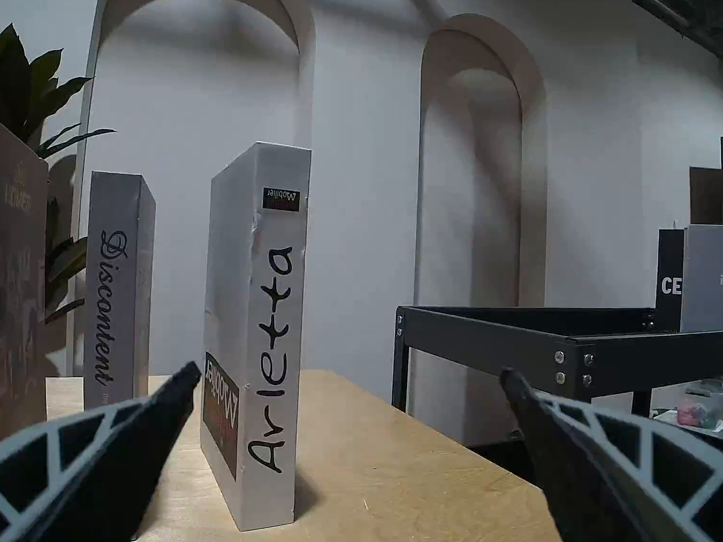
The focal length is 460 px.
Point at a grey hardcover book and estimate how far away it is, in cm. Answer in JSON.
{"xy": [260, 195], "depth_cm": 31.0}
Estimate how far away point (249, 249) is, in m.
0.311
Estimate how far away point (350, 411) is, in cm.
59.3
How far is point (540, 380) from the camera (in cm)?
46.5
